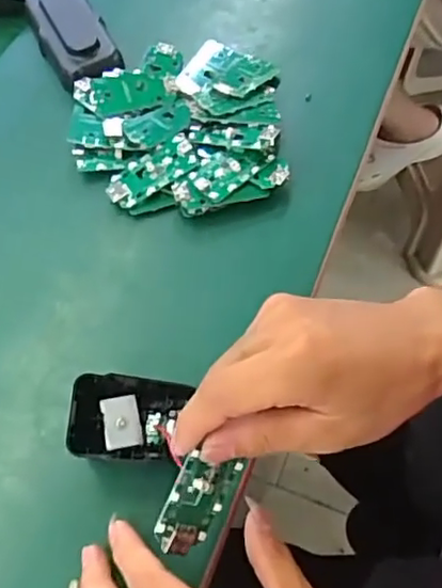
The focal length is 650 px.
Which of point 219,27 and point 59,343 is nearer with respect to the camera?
point 59,343

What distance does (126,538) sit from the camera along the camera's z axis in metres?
0.316

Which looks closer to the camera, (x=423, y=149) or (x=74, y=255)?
(x=74, y=255)

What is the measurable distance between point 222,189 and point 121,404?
0.159 metres

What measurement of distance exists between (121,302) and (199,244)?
0.064 m

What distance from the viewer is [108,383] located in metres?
0.358

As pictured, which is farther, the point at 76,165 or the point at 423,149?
the point at 423,149

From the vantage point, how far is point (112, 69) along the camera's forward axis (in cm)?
48.2

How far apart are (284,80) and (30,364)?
285mm

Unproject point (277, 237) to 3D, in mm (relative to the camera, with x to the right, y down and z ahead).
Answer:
(38, -39, 437)

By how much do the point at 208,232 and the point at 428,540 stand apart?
37.6 cm

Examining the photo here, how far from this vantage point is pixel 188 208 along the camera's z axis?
0.428m

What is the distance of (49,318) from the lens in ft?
1.336

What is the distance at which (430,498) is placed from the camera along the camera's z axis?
612mm

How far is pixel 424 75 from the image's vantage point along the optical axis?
126.2 cm

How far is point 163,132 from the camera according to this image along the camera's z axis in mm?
452

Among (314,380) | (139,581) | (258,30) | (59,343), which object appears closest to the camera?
(314,380)

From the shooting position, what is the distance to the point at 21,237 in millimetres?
430

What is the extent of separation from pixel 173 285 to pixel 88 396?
10.0cm

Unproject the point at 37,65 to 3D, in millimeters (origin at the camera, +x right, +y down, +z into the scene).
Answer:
(-146, -182, 507)

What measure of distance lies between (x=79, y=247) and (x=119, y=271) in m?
0.032

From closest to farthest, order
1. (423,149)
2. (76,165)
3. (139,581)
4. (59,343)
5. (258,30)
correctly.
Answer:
(139,581), (59,343), (76,165), (258,30), (423,149)

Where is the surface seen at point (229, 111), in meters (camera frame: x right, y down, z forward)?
(0.006, -0.131, 0.454)
